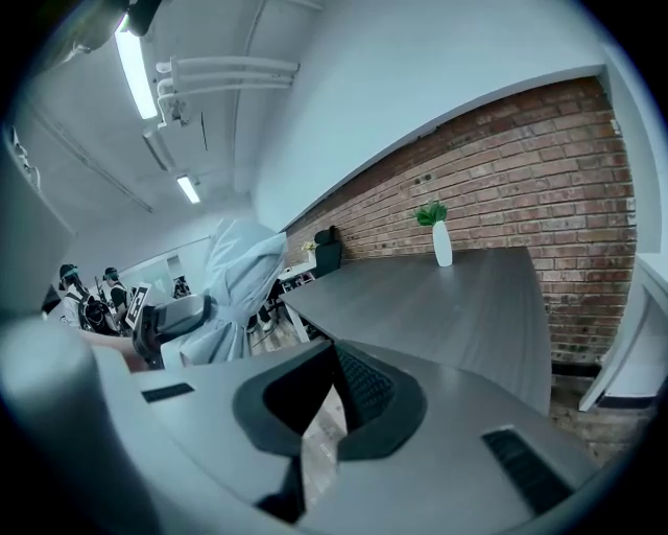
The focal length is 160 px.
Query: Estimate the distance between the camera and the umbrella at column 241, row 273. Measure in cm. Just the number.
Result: 17.8
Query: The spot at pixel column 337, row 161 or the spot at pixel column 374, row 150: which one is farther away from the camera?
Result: spot at pixel column 337, row 161
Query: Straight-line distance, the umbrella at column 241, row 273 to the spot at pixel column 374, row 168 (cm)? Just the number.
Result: 116.0
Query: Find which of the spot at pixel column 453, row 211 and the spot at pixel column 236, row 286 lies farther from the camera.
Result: spot at pixel column 453, row 211
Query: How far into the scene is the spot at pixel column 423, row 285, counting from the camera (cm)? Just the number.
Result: 54.9
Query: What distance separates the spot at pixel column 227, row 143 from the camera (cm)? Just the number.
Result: 206.1
